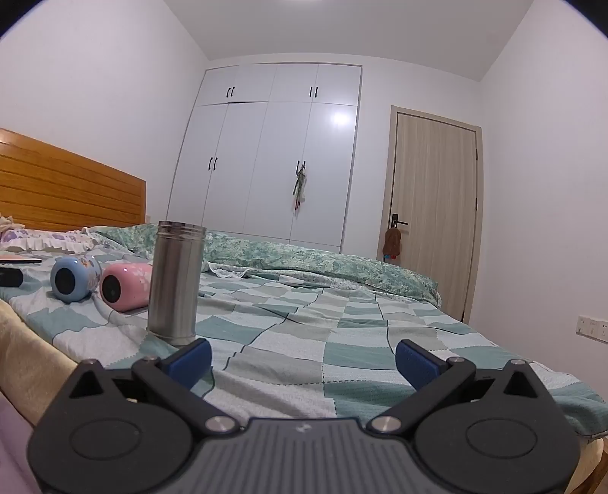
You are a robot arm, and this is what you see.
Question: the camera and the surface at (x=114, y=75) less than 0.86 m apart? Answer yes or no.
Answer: No.

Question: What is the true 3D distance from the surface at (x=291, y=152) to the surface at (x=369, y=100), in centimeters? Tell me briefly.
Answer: The surface at (x=291, y=152) and the surface at (x=369, y=100) sit about 92.3 cm from each other.

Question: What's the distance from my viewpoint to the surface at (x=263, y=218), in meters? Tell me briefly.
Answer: The estimated depth of the surface at (x=263, y=218) from the camera is 2.430 m.

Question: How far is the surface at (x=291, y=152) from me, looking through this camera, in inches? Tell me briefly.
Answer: The camera sees the surface at (x=291, y=152) at a depth of 93.9 in.

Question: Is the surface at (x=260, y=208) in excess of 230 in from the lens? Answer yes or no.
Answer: No.

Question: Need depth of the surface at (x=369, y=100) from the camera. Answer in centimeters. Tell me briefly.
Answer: The distance between the lens and the surface at (x=369, y=100) is 227.9 cm.

